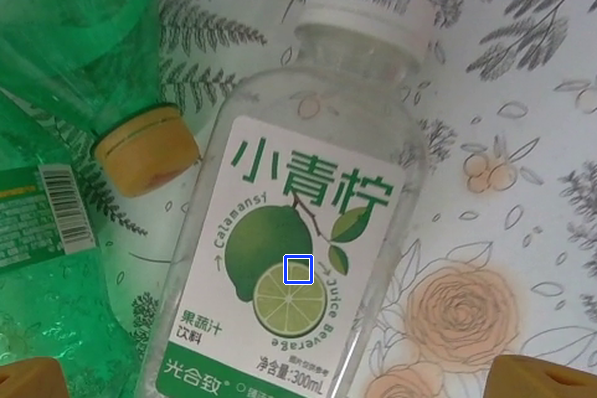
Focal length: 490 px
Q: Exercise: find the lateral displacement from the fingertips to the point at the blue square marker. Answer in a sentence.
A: The side-to-side move that centers the gripper on the point at the blue square marker is 6 mm right.
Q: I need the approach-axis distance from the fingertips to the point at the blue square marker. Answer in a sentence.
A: Moving straight along its axis, the tool tip reaches the level of the point at the blue square marker after 52 mm.
